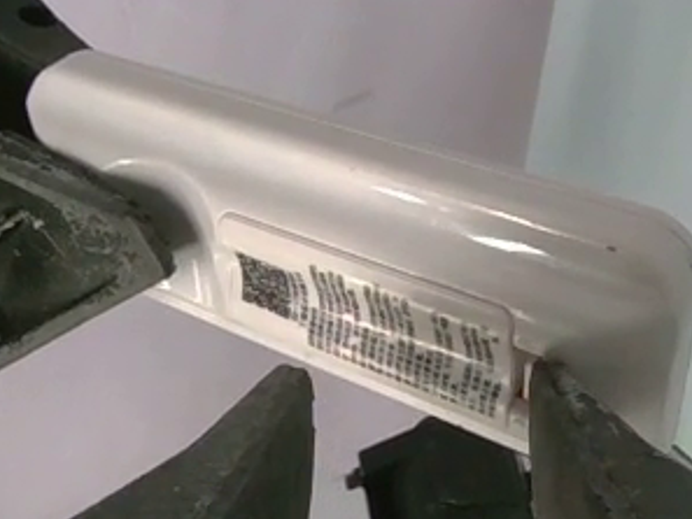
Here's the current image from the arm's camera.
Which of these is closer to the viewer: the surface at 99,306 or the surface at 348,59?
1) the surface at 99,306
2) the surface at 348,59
1)
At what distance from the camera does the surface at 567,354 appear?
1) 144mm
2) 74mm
1)
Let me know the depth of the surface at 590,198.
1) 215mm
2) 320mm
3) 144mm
3)
